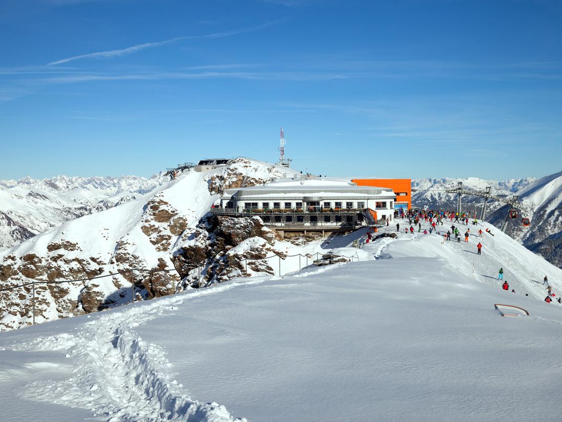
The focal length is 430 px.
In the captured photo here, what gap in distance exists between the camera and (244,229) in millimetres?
71129

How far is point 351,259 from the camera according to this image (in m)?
39.4

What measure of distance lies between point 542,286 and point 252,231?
3983cm

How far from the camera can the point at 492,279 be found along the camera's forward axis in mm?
43150

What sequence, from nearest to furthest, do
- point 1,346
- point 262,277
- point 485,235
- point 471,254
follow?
point 1,346, point 262,277, point 471,254, point 485,235

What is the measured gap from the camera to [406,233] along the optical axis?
181 ft

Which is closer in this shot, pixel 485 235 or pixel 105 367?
pixel 105 367

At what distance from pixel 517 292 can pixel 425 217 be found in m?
33.6

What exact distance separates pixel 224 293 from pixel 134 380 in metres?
12.0

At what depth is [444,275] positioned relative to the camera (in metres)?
27.5

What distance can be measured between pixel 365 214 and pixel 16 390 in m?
64.7

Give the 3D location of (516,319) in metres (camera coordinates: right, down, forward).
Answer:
(9.01, 4.14, 16.48)

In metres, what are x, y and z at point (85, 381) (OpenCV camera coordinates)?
(-4.72, 4.12, 10.54)

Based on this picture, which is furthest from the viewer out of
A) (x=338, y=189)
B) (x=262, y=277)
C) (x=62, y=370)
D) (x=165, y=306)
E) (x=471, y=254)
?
(x=338, y=189)

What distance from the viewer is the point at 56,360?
11.8 meters

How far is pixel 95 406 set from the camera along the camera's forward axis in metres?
9.21

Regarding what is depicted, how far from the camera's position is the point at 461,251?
49.5 metres

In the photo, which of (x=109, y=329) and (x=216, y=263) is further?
(x=216, y=263)

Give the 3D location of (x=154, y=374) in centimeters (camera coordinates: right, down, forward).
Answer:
(-311, 400, 1067)

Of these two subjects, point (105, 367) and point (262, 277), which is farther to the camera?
point (262, 277)

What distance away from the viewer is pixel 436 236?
176 ft

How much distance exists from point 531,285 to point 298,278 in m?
33.7

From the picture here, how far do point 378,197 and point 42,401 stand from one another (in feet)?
229
